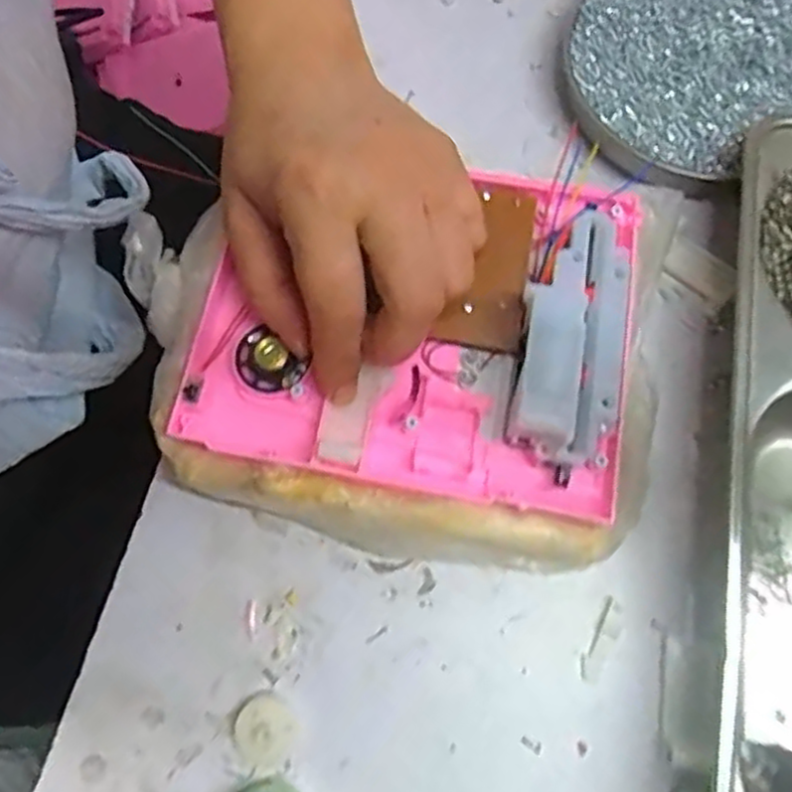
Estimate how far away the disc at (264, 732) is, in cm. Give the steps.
Endpoints: (265, 691), (264, 774)
Physical size ≈ 3.0 cm
Size in the image = √((265 - 264)² + (774 - 691)²) = 83 px
Focal length ≈ 740 px
Depth = focal length × physical size / size in the image = 740 × 3.0 / 83 = 26.7 cm
